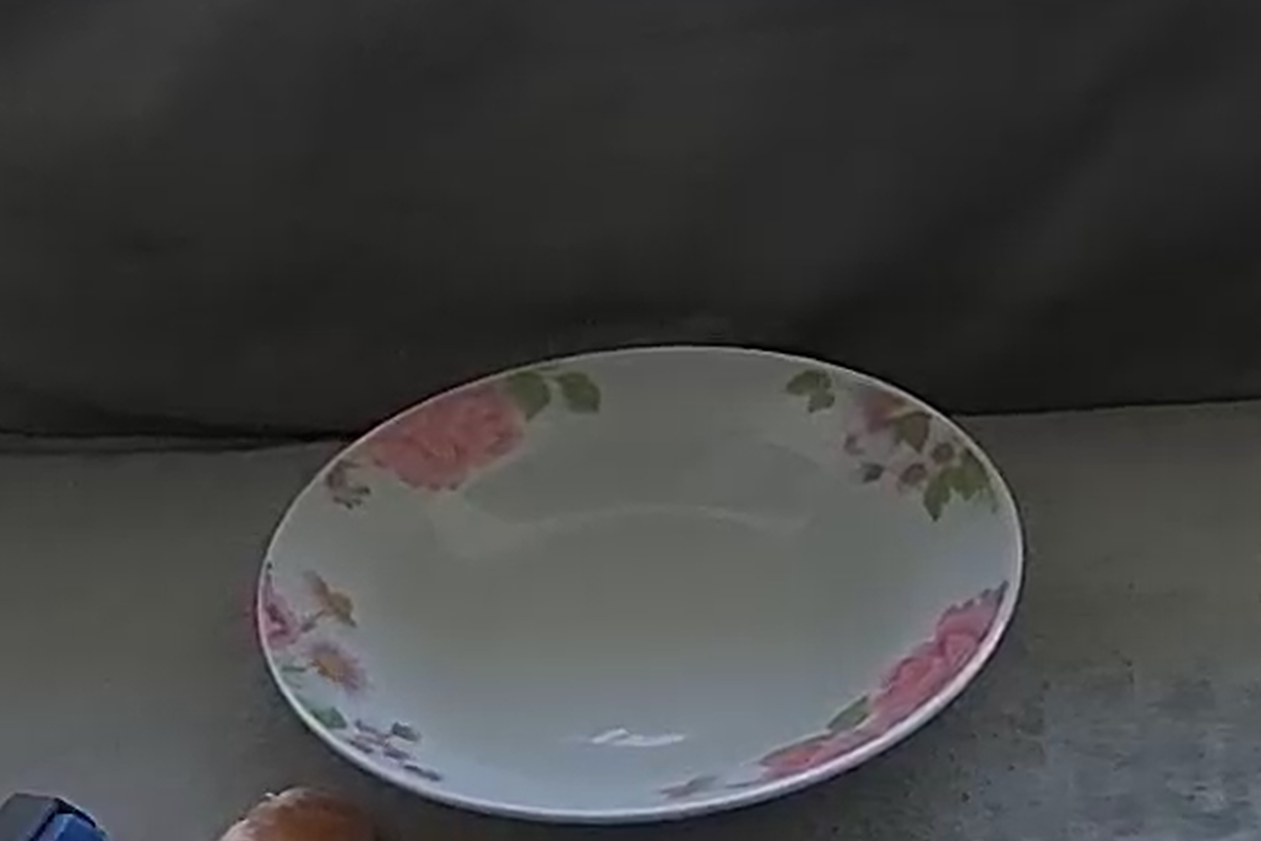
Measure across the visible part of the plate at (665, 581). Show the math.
Actual size ~ 17.6 cm
Edges: (259, 584), (1019, 584)
Apparent size = 1019 - 259 = 760 px
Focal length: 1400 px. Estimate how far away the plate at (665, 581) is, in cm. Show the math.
Depth = focal length * actual size / apparent size = 1400 * 17.6 / 760 = 32.4 cm
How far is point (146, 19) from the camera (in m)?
0.351
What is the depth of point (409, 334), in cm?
41.2
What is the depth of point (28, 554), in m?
0.387
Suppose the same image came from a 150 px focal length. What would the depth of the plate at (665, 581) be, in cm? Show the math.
Depth = focal length * actual size / apparent size = 150 * 17.6 / 760 = 3.5 cm
